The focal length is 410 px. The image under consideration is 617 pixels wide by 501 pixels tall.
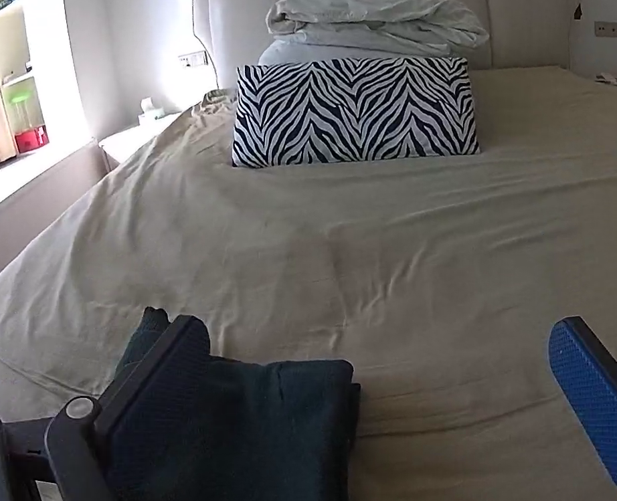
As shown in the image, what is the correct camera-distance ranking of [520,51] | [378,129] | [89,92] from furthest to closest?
[89,92] → [520,51] → [378,129]

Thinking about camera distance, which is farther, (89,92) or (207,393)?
(89,92)

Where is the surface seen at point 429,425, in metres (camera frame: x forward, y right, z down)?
(0.321, 0.097, 0.153)

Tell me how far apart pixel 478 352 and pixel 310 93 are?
2.436 feet

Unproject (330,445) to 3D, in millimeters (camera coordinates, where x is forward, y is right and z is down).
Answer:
(303, 12, 156)

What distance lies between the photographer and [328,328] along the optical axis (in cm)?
45.2

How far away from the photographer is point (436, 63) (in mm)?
898

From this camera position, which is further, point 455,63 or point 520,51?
point 520,51

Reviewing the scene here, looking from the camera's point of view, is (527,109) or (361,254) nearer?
(361,254)

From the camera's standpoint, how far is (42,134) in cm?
203.8

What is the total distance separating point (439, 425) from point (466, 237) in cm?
31.1

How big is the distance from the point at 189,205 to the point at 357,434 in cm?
61.1

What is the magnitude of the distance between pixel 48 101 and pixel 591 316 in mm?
2485

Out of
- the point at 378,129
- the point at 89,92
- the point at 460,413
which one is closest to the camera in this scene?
the point at 460,413

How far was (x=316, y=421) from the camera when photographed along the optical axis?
334 mm

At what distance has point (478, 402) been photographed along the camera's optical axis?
32.8 centimetres

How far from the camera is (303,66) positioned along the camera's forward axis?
94.8 centimetres

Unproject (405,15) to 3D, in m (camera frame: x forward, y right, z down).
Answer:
(0.936, 0.241, -0.616)

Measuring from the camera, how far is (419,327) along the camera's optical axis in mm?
427

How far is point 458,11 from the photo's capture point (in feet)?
3.02

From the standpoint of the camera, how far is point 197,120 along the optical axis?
154.3 cm

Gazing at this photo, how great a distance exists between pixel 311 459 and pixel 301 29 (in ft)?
3.52

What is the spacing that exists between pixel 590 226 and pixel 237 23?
179.0cm
